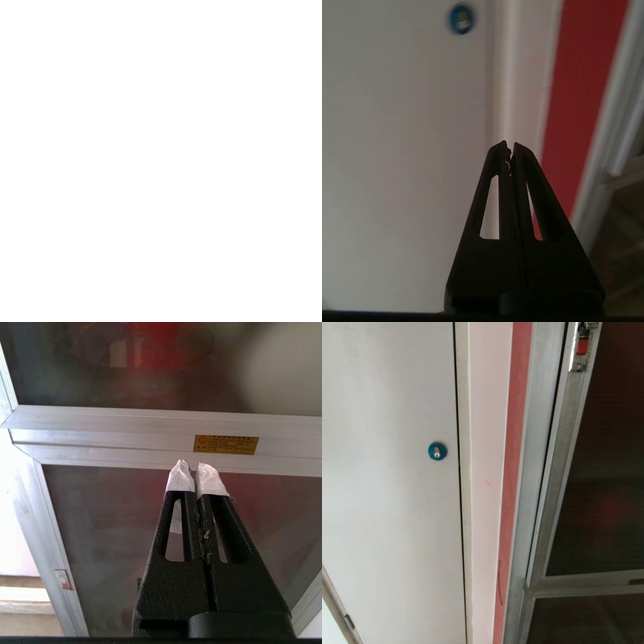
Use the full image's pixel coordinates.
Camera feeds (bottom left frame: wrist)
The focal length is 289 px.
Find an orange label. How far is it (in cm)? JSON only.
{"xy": [226, 444], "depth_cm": 39.3}
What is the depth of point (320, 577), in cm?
62.0
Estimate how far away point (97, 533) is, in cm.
52.6
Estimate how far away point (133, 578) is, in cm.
63.2
